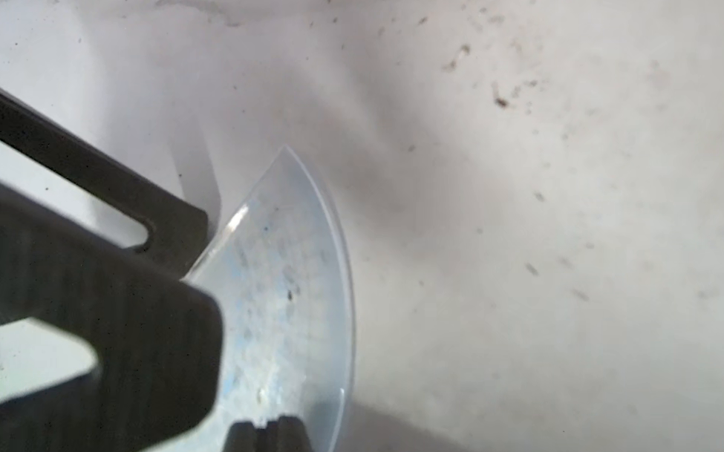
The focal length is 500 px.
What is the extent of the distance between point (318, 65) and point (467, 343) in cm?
6.5

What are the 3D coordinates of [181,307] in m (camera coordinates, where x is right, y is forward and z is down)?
(-0.025, 0.067, 0.010)

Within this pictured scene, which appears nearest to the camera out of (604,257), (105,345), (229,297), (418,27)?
(105,345)

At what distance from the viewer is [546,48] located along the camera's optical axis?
89 millimetres

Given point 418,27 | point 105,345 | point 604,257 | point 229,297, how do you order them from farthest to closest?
point 229,297 > point 418,27 > point 604,257 > point 105,345

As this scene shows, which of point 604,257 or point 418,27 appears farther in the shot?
point 418,27

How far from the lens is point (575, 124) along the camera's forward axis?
0.086 meters

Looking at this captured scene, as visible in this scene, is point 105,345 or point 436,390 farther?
point 436,390

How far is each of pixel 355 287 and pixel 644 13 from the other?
0.064 metres

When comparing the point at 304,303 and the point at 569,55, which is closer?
the point at 569,55

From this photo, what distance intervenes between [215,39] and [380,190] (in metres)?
0.073

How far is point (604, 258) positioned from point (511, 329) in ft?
0.056

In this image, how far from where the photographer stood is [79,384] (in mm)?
63

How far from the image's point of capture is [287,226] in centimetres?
11.6

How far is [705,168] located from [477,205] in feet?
0.099

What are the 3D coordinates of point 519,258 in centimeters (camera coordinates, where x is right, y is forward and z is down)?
(2.4, 8.9, 0.4)

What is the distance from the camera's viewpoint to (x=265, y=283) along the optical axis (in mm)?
117

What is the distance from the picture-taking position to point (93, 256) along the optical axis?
0.057 metres

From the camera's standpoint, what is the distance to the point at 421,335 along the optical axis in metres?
0.096

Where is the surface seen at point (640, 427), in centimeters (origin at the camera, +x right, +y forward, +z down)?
(3.6, 7.9, 2.4)

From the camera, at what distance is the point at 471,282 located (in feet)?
0.302

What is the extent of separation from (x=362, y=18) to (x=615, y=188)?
0.059 metres

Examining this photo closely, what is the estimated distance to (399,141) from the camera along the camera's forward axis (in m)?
0.102
